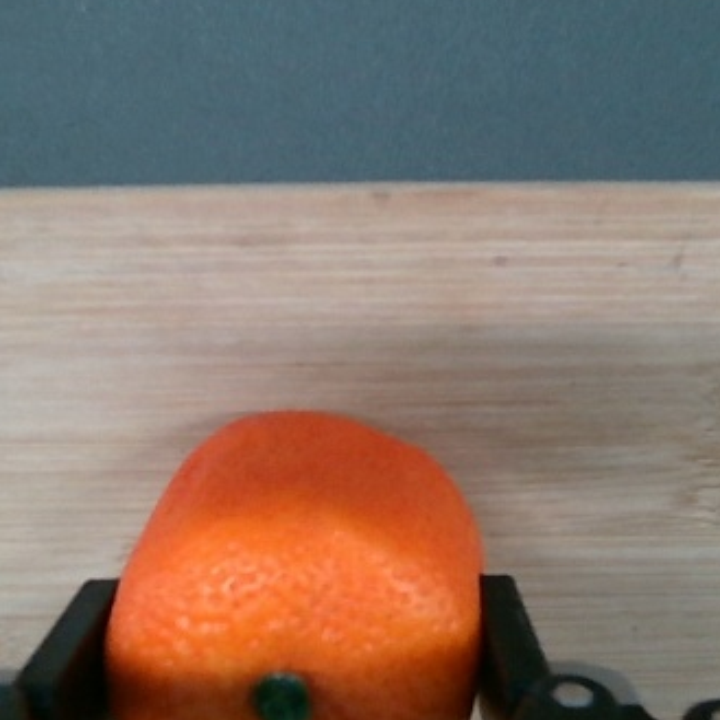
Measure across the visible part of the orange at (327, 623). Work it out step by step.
Real span ≈ 5.9 cm
Opposite edges: (111, 618), (480, 627)
Span in the image = √((480 - 111)² + (627 - 618)²) = 369 px
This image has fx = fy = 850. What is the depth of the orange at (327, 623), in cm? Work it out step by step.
Distance = focal length · real span / span in the image = 850 · 5.9 / 369 = 13.6 cm
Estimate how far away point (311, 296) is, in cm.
17.0
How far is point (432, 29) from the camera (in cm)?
17.2
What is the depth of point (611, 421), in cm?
17.5
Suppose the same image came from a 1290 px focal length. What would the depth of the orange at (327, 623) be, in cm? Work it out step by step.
Distance = focal length · real span / span in the image = 1290 · 5.9 / 369 = 20.6 cm
